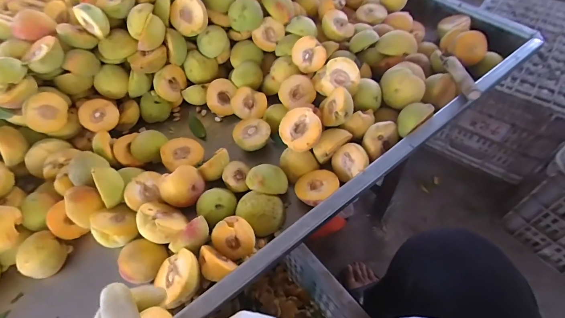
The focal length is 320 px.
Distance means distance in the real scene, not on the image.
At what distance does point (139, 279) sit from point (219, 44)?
0.396 m

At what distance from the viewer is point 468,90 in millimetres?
472

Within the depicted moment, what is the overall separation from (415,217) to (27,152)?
2.947ft

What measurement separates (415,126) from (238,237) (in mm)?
300

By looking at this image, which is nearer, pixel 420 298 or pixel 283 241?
pixel 283 241

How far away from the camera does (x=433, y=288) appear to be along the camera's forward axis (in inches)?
15.55

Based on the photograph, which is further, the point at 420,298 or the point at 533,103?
the point at 533,103

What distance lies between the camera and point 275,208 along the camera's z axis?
1.398ft

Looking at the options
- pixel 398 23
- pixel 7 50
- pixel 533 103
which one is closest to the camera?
pixel 7 50

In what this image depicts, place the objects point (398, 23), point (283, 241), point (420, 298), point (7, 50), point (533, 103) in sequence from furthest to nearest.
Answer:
point (533, 103) → point (398, 23) → point (7, 50) → point (420, 298) → point (283, 241)

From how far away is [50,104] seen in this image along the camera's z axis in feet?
1.541

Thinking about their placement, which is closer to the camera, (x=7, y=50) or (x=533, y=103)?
(x=7, y=50)

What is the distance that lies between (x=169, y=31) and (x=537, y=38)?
64.2 centimetres

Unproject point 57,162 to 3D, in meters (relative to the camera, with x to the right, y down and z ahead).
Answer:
(-0.333, 0.006, 0.467)

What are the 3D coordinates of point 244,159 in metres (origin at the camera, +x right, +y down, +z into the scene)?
(-0.066, 0.000, 0.551)

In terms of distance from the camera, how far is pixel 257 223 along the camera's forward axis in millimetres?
414

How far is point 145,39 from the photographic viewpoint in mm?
499

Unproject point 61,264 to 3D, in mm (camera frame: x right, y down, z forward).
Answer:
(-297, 142, 425)

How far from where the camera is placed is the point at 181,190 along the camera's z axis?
433 millimetres

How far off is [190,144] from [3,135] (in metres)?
0.262

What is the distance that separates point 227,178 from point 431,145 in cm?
77.8

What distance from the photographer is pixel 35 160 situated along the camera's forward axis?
481 mm

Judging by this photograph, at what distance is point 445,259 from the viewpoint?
0.376 m
